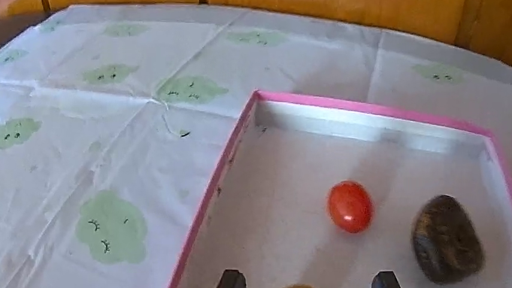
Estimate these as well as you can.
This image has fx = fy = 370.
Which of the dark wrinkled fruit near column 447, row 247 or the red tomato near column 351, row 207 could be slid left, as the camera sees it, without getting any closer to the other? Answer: the red tomato
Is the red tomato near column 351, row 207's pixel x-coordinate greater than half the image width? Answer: yes
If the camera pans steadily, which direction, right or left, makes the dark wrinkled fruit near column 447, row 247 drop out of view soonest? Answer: left
